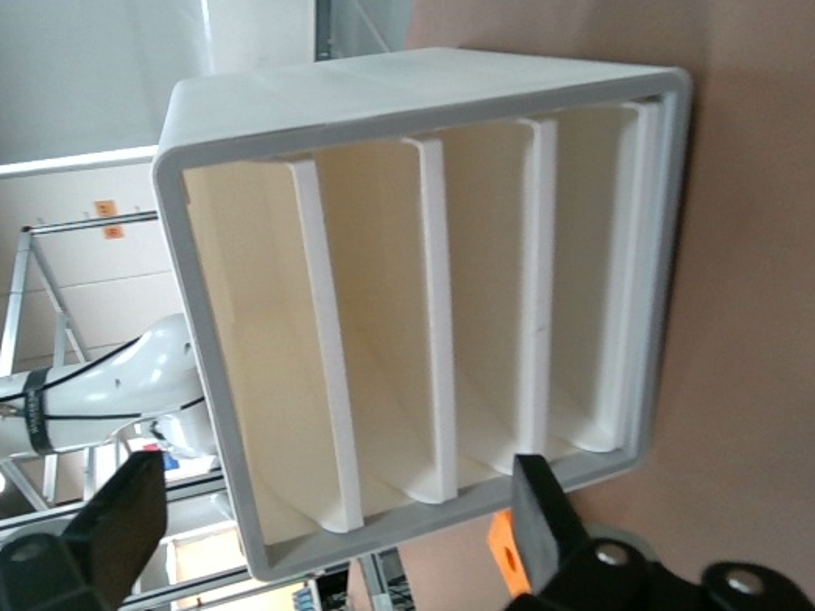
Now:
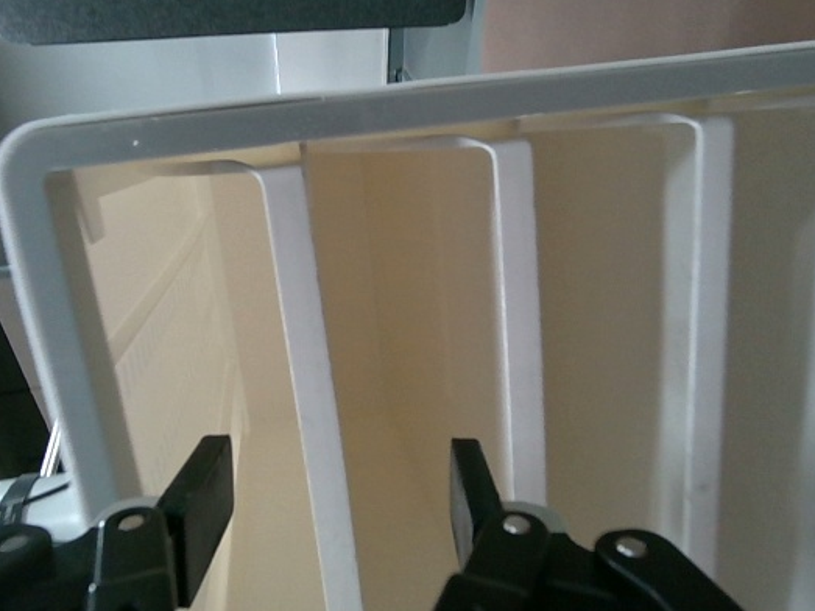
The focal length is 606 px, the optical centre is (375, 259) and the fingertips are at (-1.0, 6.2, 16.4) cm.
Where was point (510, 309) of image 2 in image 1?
[432, 252]
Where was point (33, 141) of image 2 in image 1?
[172, 154]
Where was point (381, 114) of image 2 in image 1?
[358, 131]
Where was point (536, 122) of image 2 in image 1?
[445, 127]
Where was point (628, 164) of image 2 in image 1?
[504, 137]
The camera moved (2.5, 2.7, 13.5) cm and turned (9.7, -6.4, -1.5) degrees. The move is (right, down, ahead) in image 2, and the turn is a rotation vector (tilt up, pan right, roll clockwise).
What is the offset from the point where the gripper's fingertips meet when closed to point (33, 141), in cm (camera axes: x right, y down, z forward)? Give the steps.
Same point in image 1: (172, 154)
Lens distortion: small
With the camera's turn undone = (172, 154) rotated by (-9.7, 6.4, 1.5) degrees = (249, 255)
Parallax in x = 249 - 33 = 216 px
Pixels from centre = 249 - 375 = -126 px
Depth = (focal length * move right - pixels from centre * move ahead) / parallax = (606 * 2.5 - (-126) * 13.5) / 216 = (1515 - (-1701)) / 216 = 3216 / 216 = 14.9 cm
Right of the camera = (x - centre x) * depth / focal length = (33 - 375) * 14.9 / 606 = -8.4 cm
Down from the camera = (y - centre y) * depth / focal length = (141 - 259) * 14.9 / 606 = -2.9 cm
From the fingertips = (right, down, depth) - fingertips = (-8.4, -2.9, 14.9) - (-1.0, 6.2, 16.4) = (-7.4, -9.1, -1.5) cm
Between the fingers? no
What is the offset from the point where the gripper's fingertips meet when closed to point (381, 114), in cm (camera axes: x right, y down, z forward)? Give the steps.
Same point in image 1: (358, 131)
Lens distortion: small
With the camera's turn undone = (358, 131) rotated by (-9.7, 6.4, 1.5) degrees = (428, 236)
Parallax in y = 236 - 114 = 122 px
Pixels from centre = 236 - 259 = -23 px
Depth = (focal length * move down - pixels from centre * move ahead) / parallax = (606 * 2.7 - (-23) * 13.5) / 122 = (1636.2 - (-310.5)) / 122 = 1946.7 / 122 = 16.0 cm
Right of the camera = (x - centre x) * depth / focal length = (381 - 375) * 16.0 / 606 = 0.2 cm
Down from the camera = (y - centre y) * depth / focal length = (114 - 259) * 16.0 / 606 = -3.8 cm
From the fingertips = (right, down, depth) - fingertips = (0.2, -3.8, 16.0) - (-1.0, 6.2, 16.4) = (1.2, -10.0, -0.4) cm
Between the fingers? no
